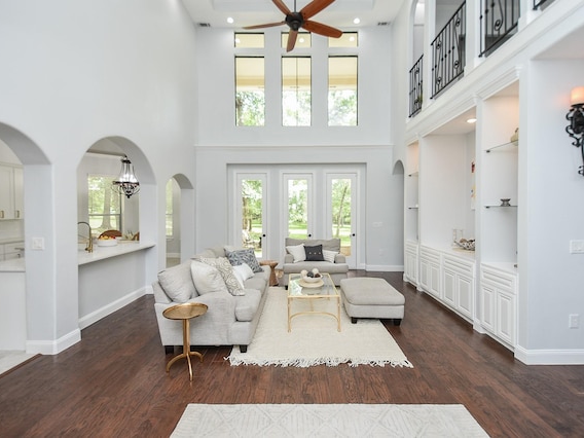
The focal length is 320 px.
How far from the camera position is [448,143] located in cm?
570

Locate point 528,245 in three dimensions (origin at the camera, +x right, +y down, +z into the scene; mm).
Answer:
(2270, 251, 3092)

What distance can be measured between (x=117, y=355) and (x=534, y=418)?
12.3ft

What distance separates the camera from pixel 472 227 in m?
5.58

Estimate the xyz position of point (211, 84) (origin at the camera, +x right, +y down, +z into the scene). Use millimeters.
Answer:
(-2038, -3379, 8034)

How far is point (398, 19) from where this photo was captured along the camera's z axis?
24.2 ft

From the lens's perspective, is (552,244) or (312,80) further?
(312,80)

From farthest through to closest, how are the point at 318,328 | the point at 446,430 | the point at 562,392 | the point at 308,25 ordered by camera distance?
1. the point at 308,25
2. the point at 318,328
3. the point at 562,392
4. the point at 446,430

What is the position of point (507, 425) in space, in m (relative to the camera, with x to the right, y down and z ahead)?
(1.51, 1.45, 2.27)

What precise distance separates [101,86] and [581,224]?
566 centimetres

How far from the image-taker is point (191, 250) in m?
7.96

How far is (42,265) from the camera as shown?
11.0ft

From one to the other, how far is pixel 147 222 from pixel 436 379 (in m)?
4.90

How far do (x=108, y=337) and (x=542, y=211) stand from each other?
16.1ft

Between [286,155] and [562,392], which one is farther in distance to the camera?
[286,155]

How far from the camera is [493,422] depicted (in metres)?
2.30

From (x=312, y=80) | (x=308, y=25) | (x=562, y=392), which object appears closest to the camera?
(x=562, y=392)

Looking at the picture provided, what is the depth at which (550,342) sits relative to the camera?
314 centimetres

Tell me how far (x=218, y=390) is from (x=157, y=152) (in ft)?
14.6

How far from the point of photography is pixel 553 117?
308cm

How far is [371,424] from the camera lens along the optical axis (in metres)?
2.27

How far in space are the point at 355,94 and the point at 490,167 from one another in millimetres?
4955

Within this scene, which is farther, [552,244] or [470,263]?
[470,263]
